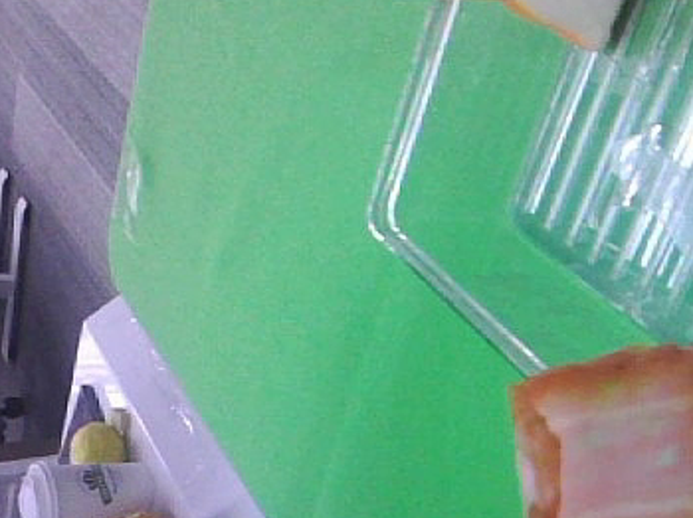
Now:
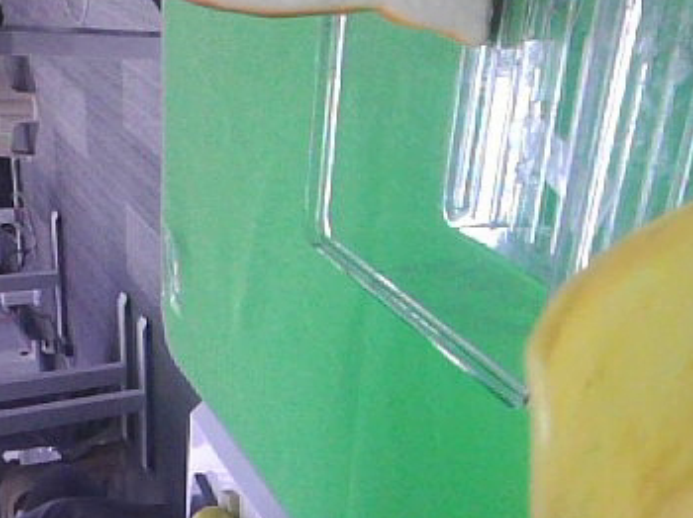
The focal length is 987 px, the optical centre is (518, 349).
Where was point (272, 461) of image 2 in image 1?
[232, 420]
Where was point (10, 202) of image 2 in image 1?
out of view
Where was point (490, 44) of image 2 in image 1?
[606, 51]
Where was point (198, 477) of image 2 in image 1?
[86, 388]
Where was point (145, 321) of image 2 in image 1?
[25, 203]
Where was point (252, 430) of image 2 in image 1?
[212, 382]
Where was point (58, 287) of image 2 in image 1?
out of view
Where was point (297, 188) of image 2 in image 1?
[318, 142]
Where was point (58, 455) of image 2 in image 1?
out of view
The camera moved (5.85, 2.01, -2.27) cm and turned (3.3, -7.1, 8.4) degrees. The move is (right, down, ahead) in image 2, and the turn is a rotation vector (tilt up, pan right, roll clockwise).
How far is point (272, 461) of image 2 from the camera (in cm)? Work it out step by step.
Match in image 1: (232, 420)
Lens distortion: small
Corrected for the turn = (232, 420) rotated by (-3.3, 7.1, -8.4) degrees = (376, 506)
Shift in x = 376 - 272 = 104 px
Pixels from centre = 376 - 518 = -142 px
Depth = (focal length * move right - pixels from centre * move ahead) / shift = (987 * 5.85 - (-142) * (-2.27)) / 104 = (5773.95 - 322.34) / 104 = 5451.61 / 104 = 52.4 cm
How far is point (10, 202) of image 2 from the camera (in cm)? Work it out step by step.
Match in image 1: out of view, so can't triangulate
Depth by eye: about 377.1 cm
